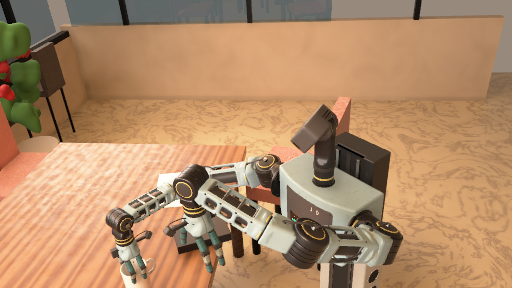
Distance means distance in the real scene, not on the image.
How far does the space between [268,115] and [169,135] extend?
3.335ft

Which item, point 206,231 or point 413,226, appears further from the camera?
point 413,226

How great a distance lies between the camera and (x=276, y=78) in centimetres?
454.5

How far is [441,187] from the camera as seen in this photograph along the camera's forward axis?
3182mm

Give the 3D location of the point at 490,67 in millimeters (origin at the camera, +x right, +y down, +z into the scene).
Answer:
(2324, -758, 4221)

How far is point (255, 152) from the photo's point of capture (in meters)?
3.746

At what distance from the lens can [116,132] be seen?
420.3 centimetres

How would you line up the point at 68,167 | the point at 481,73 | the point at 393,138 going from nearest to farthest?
the point at 68,167 < the point at 393,138 < the point at 481,73

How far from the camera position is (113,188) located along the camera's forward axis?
210.3 cm

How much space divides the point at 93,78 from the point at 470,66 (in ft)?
13.145

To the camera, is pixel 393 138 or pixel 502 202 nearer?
pixel 502 202

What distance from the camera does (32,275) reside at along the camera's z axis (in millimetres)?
1633

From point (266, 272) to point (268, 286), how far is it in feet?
0.349

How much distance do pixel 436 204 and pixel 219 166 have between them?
2.075m

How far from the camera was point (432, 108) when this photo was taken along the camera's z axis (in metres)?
4.309

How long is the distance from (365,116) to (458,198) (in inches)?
54.93

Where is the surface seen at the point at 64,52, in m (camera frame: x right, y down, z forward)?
(-2.005, -0.958, 4.461)

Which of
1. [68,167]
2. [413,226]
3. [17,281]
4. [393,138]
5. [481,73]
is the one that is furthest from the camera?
[481,73]

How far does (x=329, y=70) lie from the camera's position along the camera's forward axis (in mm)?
4431

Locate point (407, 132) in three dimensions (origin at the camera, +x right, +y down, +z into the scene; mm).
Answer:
(1392, -106, 3916)

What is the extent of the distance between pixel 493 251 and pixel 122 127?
336.7cm

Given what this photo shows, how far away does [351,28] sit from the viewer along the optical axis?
418.7 cm

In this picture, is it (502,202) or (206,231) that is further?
(502,202)
